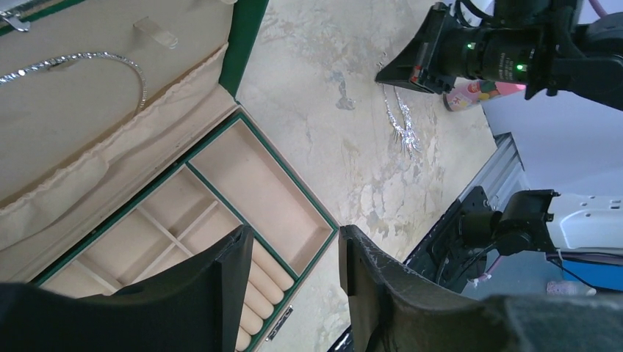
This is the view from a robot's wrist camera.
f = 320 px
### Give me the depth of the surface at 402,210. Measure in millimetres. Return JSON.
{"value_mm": 482}

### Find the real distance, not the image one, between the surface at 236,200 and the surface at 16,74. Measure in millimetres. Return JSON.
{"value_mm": 192}

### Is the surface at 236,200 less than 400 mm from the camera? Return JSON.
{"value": true}

